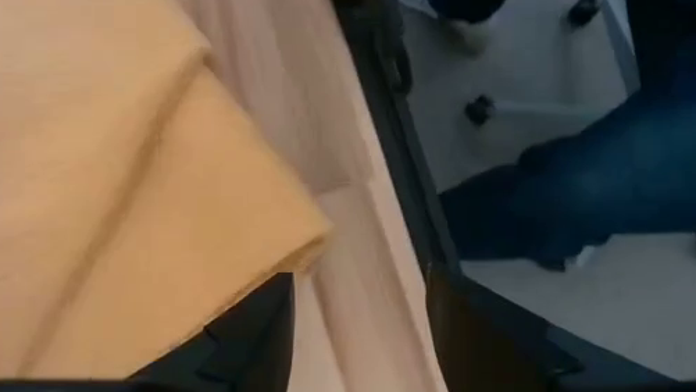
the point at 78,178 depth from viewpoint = 0.216 m
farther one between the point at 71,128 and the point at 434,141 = the point at 434,141
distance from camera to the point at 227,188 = 0.232 m
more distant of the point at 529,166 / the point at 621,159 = the point at 529,166
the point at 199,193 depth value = 0.230 m
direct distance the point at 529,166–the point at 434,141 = 0.481 m
